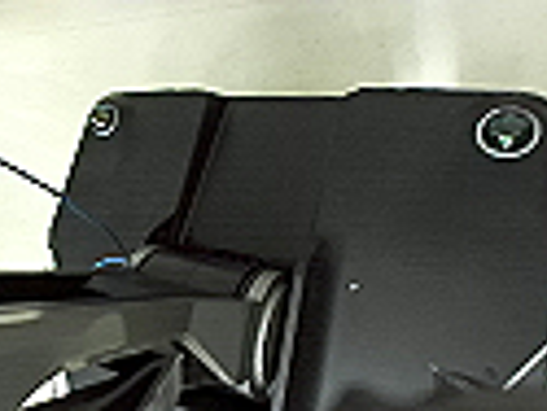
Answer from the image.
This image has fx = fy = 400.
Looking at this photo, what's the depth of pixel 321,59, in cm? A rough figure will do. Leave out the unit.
80
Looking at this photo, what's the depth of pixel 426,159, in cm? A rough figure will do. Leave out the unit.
43
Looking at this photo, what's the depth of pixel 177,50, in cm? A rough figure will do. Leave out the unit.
93
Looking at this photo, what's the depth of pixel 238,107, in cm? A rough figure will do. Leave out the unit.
59
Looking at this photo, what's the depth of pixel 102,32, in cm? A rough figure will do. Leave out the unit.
102
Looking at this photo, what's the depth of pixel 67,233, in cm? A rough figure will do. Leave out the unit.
59
